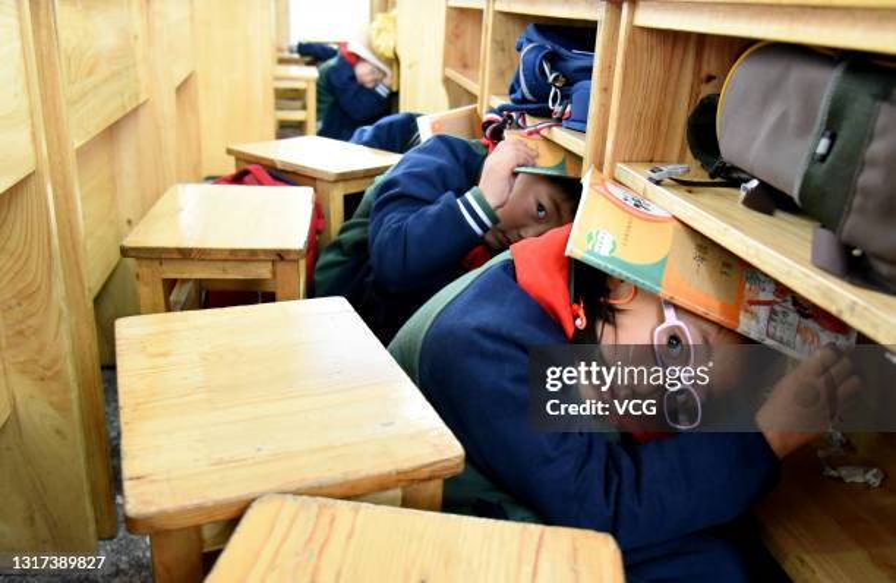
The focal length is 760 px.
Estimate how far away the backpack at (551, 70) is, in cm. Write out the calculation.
Edges: (551, 24), (551, 117)
Physical span: about 18.5 cm
Apparent span = 117 - 24 = 93 px
Depth = focal length * physical span / apparent span = 760 * 18.5 / 93 = 151.2 cm
